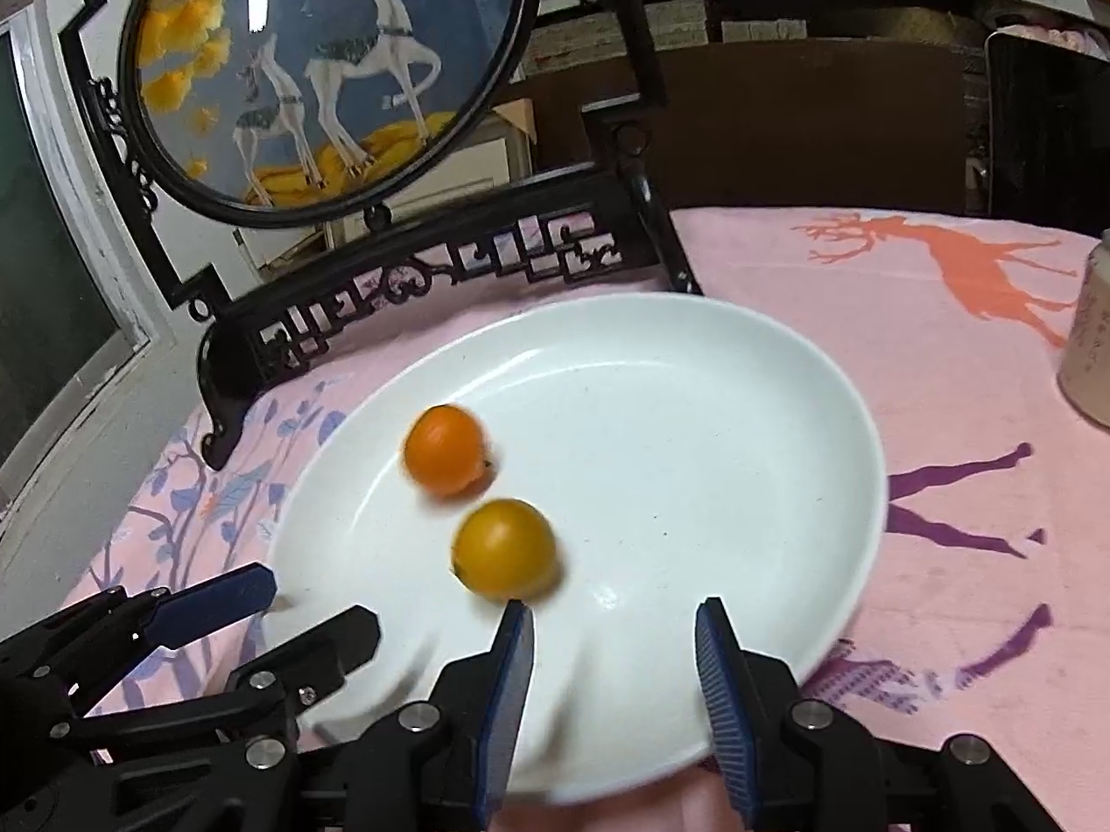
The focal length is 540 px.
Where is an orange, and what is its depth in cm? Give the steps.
Location: (443, 450)
Endpoints: (416, 481), (477, 421)
Size in pixels = sqrt((477 - 416)**2 + (481 - 421)**2) = 86 px
True size ~ 3.8 cm
Depth = focal length * true size / size in pixels = 540 * 3.8 / 86 = 23.9 cm
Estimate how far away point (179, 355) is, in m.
0.91
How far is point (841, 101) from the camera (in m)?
0.70
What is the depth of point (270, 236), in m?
1.06
